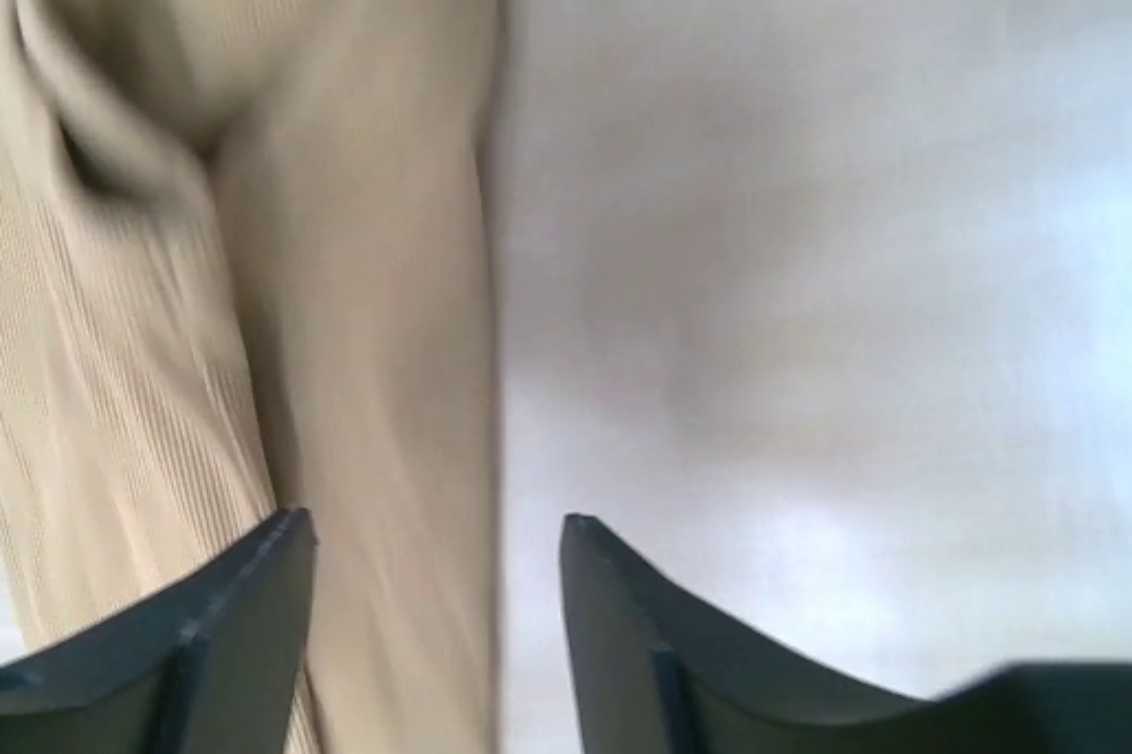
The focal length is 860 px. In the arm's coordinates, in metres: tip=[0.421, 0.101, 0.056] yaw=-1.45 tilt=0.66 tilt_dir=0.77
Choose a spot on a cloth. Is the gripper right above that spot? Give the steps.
Cloth: pixel (183, 115)
Spot straight below the gripper: (512, 447)
Gap right in the image ≈ -0.075 m
Gap up in the image ≈ 0.065 m
Image right, in the arm's axes = (cos(yaw), sin(yaw)) = (cos(-1.45), sin(-1.45)) = (0.121, -0.993)
Image up, in the arm's axes = (-sin(yaw), cos(yaw)) = (0.993, 0.121)
Move = gap right × image right + gap up × image up = -0.075 × (0.121, -0.993) + 0.065 × (0.993, 0.121) = (0.055, 0.082) m
New position = tip + move = (0.421, 0.101) + (0.055, 0.082) = (0.476, 0.183) m
Length of the move = √(0.055² + 0.082²) = 0.099 m
Lined up (within 0.02 m)? 0.099 ≥ 0.02, so no
